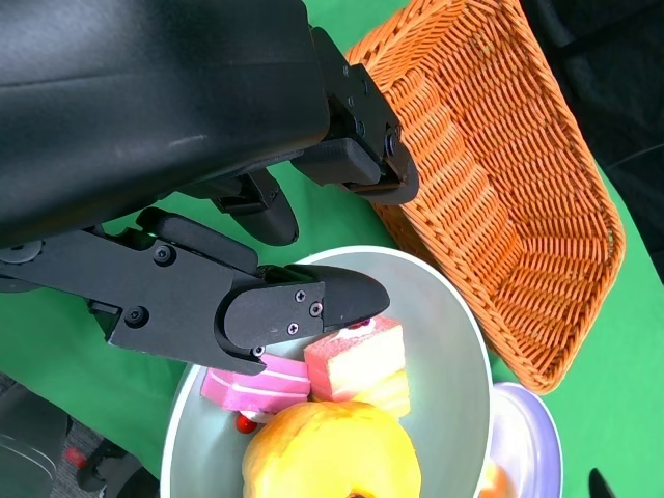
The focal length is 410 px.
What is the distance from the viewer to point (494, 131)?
0.361 metres

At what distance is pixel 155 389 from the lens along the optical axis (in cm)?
24.7

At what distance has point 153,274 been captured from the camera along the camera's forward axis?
9.9 cm

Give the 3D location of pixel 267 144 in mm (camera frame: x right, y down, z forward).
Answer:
(-15, -22, 85)

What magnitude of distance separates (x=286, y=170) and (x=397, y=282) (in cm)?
11.6

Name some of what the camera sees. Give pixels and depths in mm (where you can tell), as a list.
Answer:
- woven orange basket [498, 176]: 382 mm
- pale grey bowl [459, 342]: 254 mm
- orange doughnut-shaped bread [332, 457]

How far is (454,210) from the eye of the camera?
35.7cm

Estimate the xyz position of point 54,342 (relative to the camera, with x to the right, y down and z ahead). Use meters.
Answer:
(-0.158, 0.052, 0.223)

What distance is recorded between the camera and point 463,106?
0.361 meters

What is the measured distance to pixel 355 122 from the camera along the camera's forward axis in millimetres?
139

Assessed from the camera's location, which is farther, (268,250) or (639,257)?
(639,257)

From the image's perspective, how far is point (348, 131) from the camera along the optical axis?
14.2 cm

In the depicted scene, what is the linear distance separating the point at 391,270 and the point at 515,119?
0.193 metres

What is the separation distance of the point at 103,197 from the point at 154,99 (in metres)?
0.018

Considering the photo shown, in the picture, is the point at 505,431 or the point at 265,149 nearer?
the point at 265,149

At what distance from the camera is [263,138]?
0.084 m

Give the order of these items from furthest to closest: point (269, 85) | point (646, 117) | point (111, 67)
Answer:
point (646, 117) → point (269, 85) → point (111, 67)

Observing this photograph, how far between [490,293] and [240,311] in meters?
0.306
